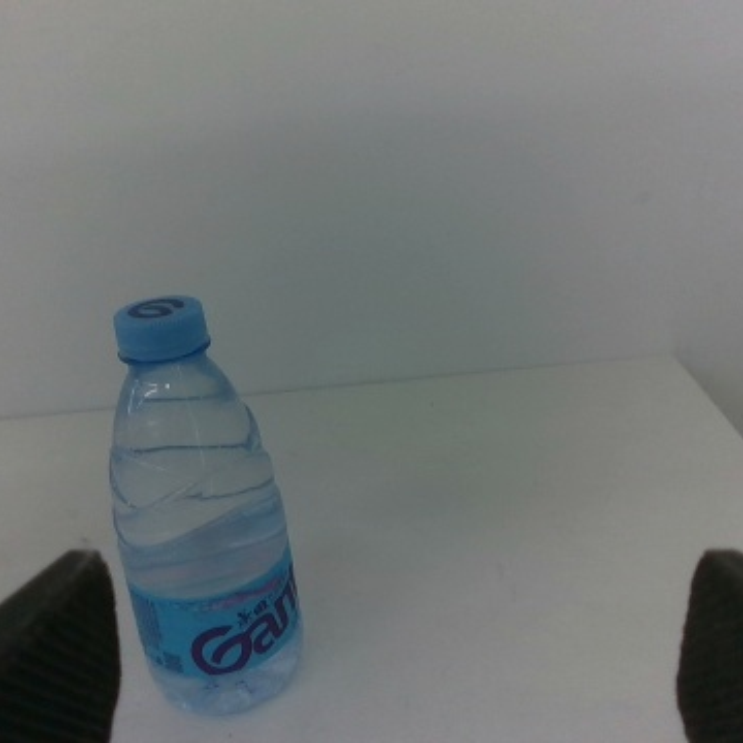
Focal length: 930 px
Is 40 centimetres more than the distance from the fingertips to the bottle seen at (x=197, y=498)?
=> Yes.
